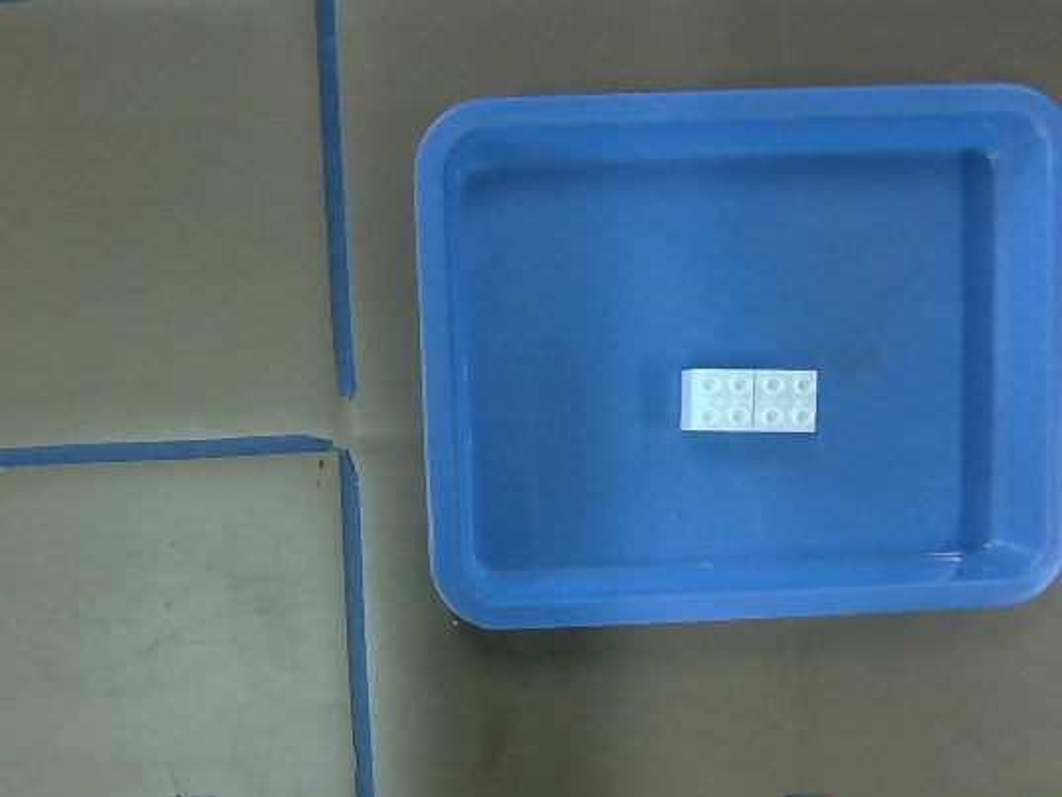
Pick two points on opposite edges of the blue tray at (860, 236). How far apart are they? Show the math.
True size ≈ 26.2 cm
Opposite edges: (736, 92), (756, 615)
Apparent size = sqrt((756 - 736)^2 + (615 - 92)^2) = 523 px
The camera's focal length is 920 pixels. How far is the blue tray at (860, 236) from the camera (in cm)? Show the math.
Distance = focal length * true size / apparent size = 920 * 26.2 / 523 = 46.1 cm
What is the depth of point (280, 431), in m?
0.494
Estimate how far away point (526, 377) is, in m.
0.492
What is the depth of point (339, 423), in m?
0.494
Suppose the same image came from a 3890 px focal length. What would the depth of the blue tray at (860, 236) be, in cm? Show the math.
Distance = focal length * true size / apparent size = 3890 * 26.2 / 523 = 194.9 cm
